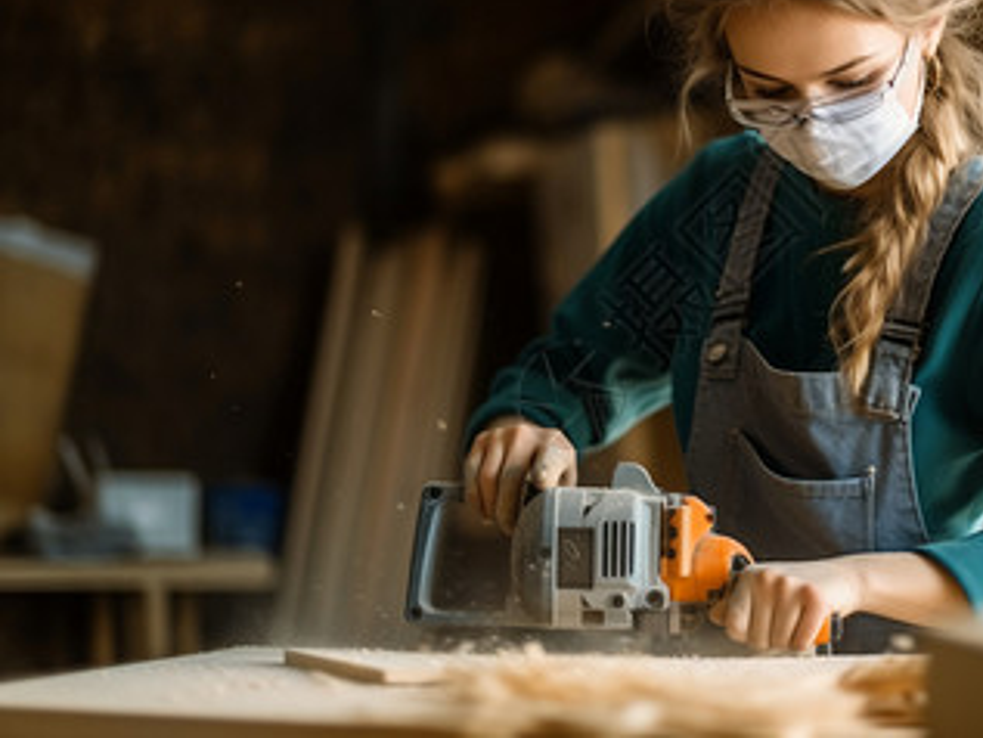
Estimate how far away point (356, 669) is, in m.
1.647
